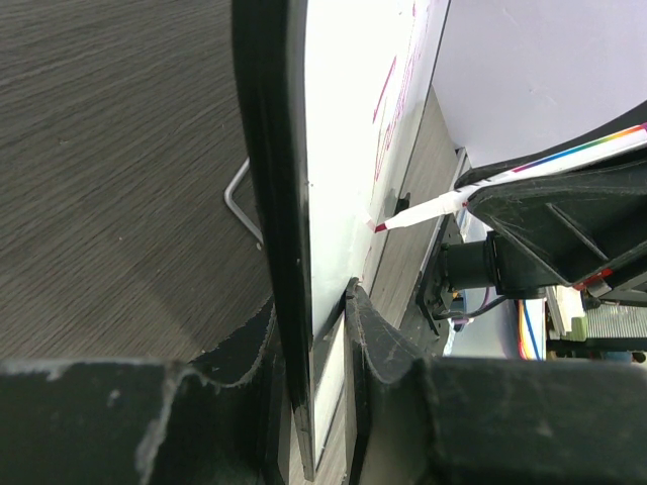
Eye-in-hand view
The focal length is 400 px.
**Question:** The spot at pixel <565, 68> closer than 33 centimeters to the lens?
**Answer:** no

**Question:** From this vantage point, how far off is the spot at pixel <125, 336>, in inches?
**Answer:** approximately 7.5 inches

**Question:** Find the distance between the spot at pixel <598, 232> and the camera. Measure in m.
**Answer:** approximately 0.201 meters

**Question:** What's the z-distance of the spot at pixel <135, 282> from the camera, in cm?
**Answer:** approximately 20.0 centimeters

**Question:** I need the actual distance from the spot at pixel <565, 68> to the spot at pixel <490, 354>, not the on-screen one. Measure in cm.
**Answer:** approximately 47.6 centimeters

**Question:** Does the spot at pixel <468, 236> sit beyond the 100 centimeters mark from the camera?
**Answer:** no

